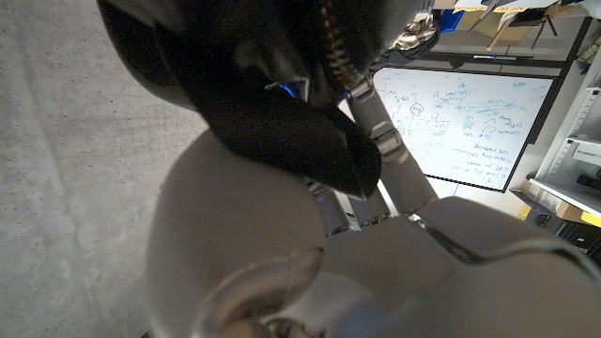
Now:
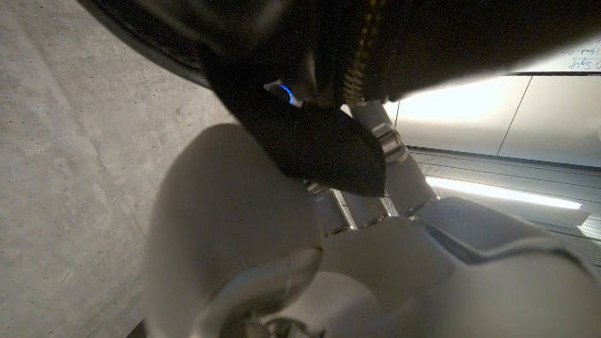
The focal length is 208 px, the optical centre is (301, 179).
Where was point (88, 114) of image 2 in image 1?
[78, 196]
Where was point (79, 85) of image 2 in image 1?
[77, 173]
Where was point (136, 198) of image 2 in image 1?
[101, 270]
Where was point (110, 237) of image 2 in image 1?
[62, 312]
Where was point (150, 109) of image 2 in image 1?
[136, 187]
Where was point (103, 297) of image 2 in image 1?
out of view
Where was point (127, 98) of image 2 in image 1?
[117, 179]
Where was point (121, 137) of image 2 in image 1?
[102, 214]
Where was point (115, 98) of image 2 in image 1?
[106, 180]
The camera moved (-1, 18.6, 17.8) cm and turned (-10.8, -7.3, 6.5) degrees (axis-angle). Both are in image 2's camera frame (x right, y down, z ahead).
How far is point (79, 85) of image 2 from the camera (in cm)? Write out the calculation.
In image 1: (77, 173)
Lens distortion: small, but non-square pixels can throw off triangulation
Depth ~ 65.0 cm
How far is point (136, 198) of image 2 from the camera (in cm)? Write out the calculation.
In image 1: (101, 270)
Lens distortion: small, but non-square pixels can throw off triangulation
Depth ~ 85.4 cm
